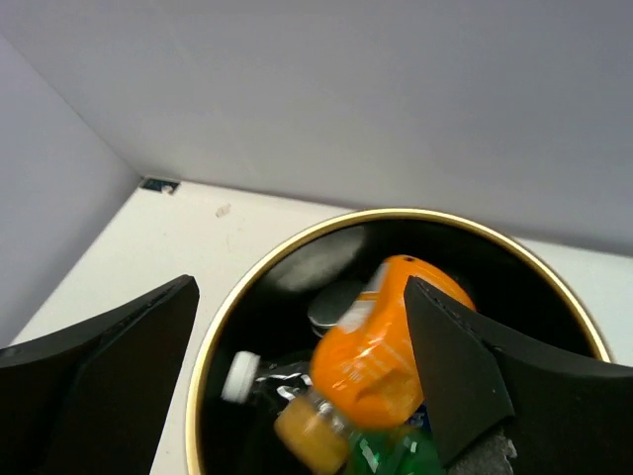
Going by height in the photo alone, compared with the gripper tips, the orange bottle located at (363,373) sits lower.
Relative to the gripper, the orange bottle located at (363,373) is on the right.
